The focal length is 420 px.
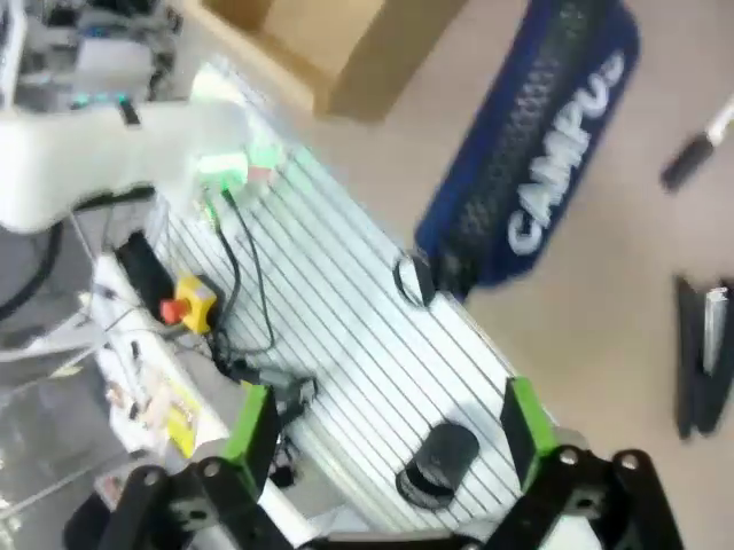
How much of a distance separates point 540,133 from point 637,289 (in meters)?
0.140

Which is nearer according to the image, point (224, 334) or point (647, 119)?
point (647, 119)

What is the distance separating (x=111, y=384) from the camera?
0.859 metres

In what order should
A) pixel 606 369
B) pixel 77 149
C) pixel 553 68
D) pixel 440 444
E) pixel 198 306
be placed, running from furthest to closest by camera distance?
pixel 198 306, pixel 440 444, pixel 77 149, pixel 606 369, pixel 553 68

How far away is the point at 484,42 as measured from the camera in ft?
0.865

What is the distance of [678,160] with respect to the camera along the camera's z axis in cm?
21.4

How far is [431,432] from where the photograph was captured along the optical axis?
20.78 inches

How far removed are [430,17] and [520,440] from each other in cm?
27.0

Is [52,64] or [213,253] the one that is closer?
[213,253]

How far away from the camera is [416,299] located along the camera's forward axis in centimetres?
51.4

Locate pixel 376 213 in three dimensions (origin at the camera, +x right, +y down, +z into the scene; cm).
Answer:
(0.7, -5.8, 35.2)

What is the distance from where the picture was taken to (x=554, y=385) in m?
0.304

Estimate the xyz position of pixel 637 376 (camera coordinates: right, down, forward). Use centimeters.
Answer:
(20.7, 7.3, 26.6)

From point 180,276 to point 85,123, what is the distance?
0.432 meters

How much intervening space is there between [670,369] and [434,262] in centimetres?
20.4

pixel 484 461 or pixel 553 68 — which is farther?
pixel 484 461

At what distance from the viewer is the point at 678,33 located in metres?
0.188

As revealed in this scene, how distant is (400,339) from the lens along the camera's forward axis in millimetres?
542

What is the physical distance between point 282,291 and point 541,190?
460mm

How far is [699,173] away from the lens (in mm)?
210

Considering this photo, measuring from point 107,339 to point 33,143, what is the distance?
1.933 ft

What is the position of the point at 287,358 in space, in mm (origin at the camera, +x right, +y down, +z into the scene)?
(-133, 126, 660)

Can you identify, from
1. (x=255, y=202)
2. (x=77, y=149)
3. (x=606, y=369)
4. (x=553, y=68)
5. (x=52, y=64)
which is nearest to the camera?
(x=553, y=68)
